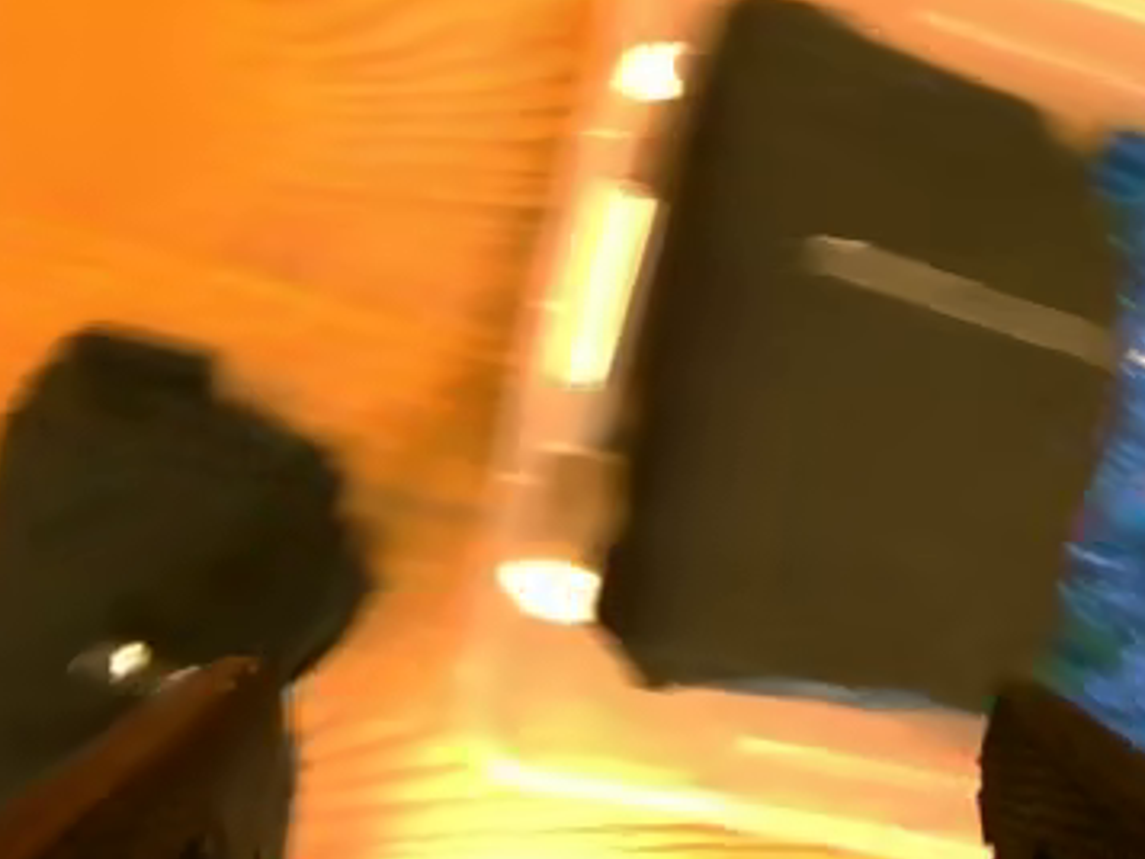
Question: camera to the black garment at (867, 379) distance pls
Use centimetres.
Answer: 32.0 cm

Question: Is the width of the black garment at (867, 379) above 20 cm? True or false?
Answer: False

